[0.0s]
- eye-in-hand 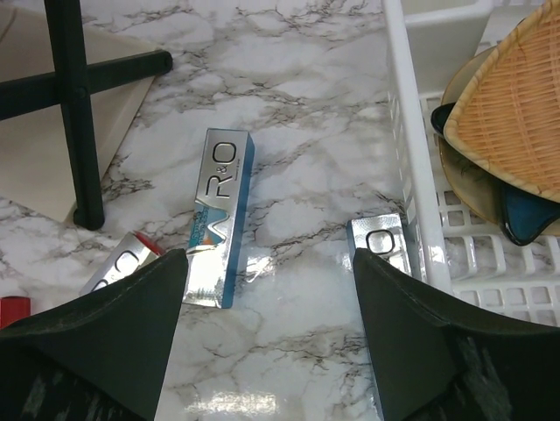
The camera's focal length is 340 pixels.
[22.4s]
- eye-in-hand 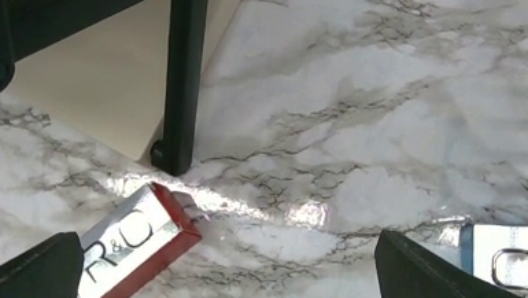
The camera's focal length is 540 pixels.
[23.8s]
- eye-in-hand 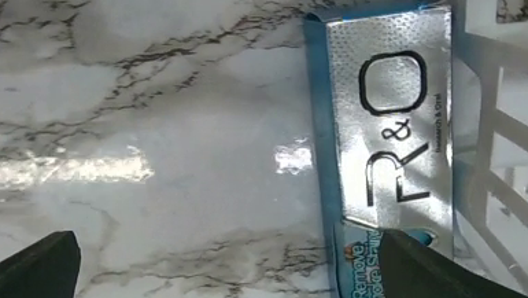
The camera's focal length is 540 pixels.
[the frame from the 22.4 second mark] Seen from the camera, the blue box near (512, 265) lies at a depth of 31.5 cm.
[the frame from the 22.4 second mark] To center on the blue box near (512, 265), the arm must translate right.
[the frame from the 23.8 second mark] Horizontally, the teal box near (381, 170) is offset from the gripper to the right.
